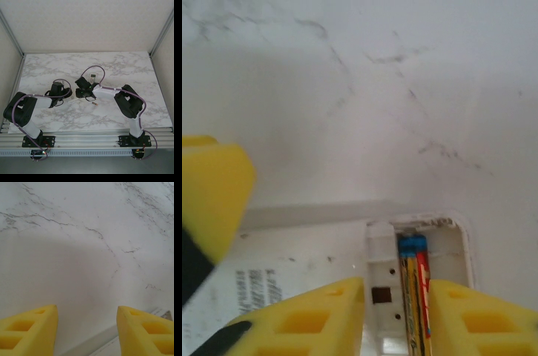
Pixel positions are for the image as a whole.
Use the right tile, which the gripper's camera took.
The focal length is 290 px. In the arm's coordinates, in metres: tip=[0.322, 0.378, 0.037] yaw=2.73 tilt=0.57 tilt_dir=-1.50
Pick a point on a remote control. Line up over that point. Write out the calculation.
Remote control: at (291, 274)
Going straight down, the gripper lands at: (411, 277)
Offset right in the picture ~ -0.054 m
Offset up in the picture ~ -0.003 m
Picture right, in the arm's axes = (cos(yaw), sin(yaw)) = (cos(2.73), sin(2.73)) = (-0.916, 0.400)
Picture up, in the arm's axes = (-sin(yaw), cos(yaw)) = (-0.400, -0.916)
Move = offset right * picture right + offset up * picture up = -0.054 * (-0.916, 0.400) + (-0.003) * (-0.400, -0.916) = (0.051, -0.019) m
Goal = tip + move = (0.322, 0.378) + (0.051, -0.019) = (0.373, 0.359) m
Length of the move = sqrt(0.051**2 + (-0.019)**2) = 0.054 m
Lined up to begin with (within 0.02 m)? 0.054 >= 0.02, so no
